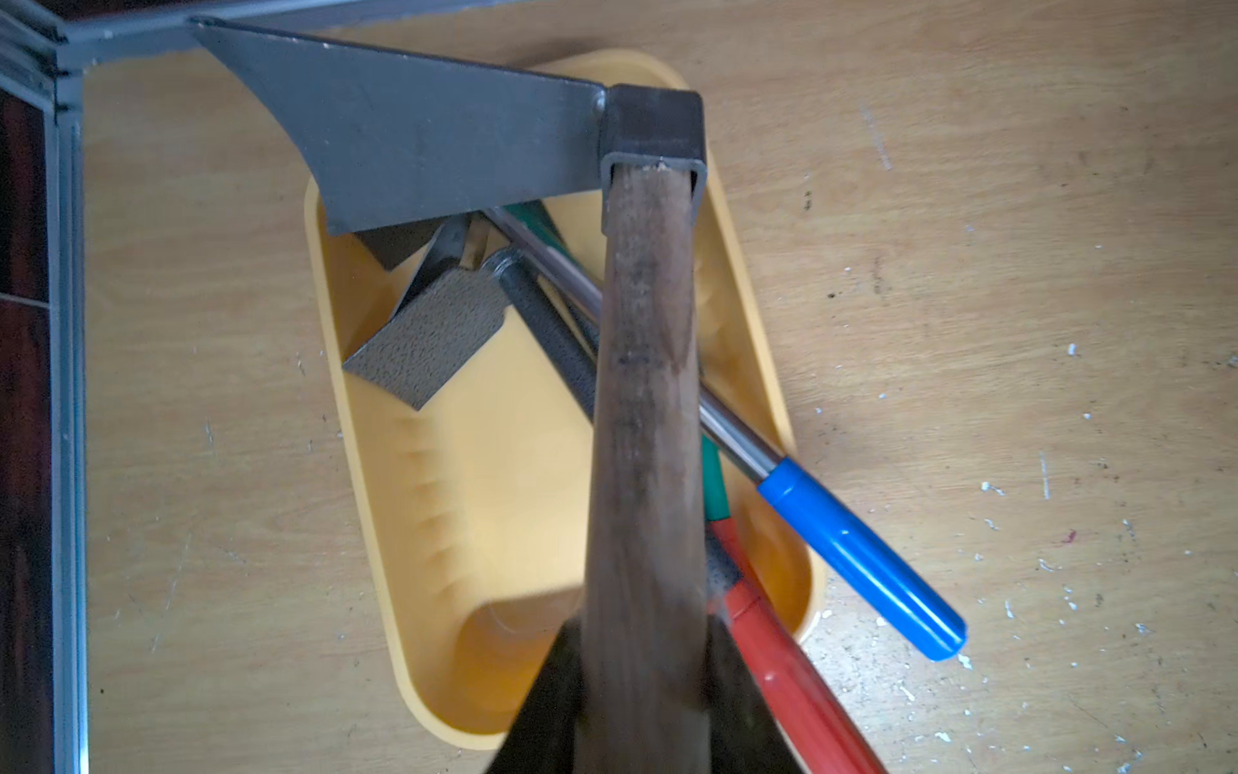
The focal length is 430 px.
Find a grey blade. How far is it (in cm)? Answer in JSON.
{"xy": [402, 124], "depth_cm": 12.6}
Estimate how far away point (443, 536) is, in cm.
30.1
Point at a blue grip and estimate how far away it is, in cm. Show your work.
Position in the image: (819, 517)
Edge pixels: (846, 580), (883, 542)
Size in the image = sqrt((883 - 846)^2 + (580 - 542)^2) = 53 px
True size: about 2.5 cm
Depth = focal length * true size / size in the image = 430 * 2.5 / 53 = 20.3 cm
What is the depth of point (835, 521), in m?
0.211
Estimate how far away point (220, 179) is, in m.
0.343
